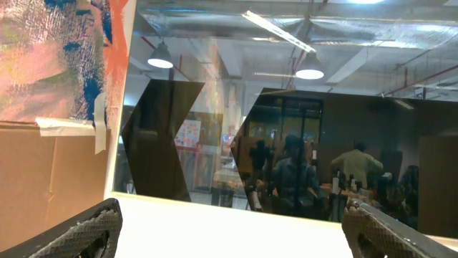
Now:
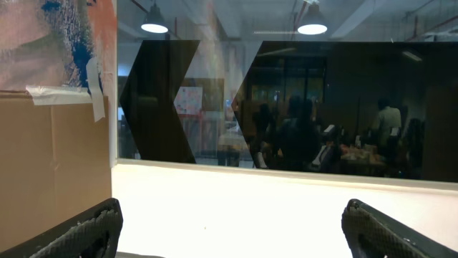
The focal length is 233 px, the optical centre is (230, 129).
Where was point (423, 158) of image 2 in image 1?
[420, 206]
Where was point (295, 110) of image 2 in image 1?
[292, 151]
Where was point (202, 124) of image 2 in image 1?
[199, 158]
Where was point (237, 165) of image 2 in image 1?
[231, 204]
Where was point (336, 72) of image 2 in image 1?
[332, 116]
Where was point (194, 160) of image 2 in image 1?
[188, 197]
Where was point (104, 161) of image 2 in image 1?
[99, 194]
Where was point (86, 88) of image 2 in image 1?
[92, 121]
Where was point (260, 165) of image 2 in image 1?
[254, 206]
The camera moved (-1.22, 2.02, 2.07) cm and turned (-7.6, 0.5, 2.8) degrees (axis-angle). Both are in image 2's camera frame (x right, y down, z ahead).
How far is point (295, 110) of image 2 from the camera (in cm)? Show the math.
Same point in image 1: (292, 151)
Lens distortion: small
With the camera's turn undone = (292, 151) rotated by (7.6, -0.5, -2.8) degrees = (290, 117)
Parallax in y = 117 − 110 = 7 px, too small to triangulate
Depth by eye ≈ 74.5 cm
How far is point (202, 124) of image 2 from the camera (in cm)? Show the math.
Same point in image 1: (199, 158)
Lens distortion: small
With the camera's turn undone = (199, 158) rotated by (7.6, -0.5, -2.8) degrees = (198, 128)
Parallax in x = 198 − 202 = -4 px, too small to triangulate
Depth by eye ≈ 78.8 cm
